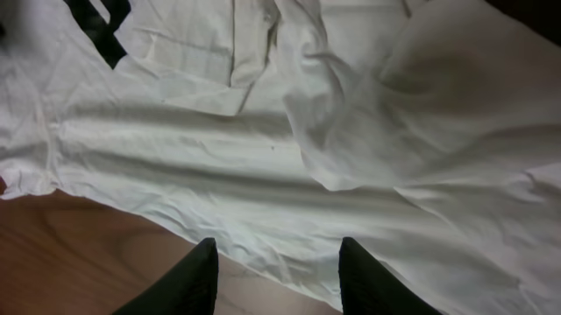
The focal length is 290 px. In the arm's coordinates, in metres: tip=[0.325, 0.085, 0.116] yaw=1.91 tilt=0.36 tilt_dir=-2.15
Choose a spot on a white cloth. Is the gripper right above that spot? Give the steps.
White cloth: at (412, 83)
Where the gripper would land: (315, 178)
Error right in the image: about 0.061 m
Error up in the image: about 0.068 m
Image right, in the arm's axes = (cos(yaw), sin(yaw)) = (cos(1.91), sin(1.91)) = (-0.333, 0.943)
Image up, in the arm's axes = (-sin(yaw), cos(yaw)) = (-0.943, -0.333)
Move = error right * image right + error up * image up = 0.061 * (-0.333, 0.943) + 0.068 * (-0.943, -0.333) = (-0.084, 0.035) m
Goal = tip + move = (0.325, 0.085) + (-0.084, 0.035) = (0.241, 0.120) m
Distance to move = sqrt((-0.084)^2 + 0.035^2) = 0.091 m
Lined up (within 0.02 m)? 0.091 >= 0.02, so no
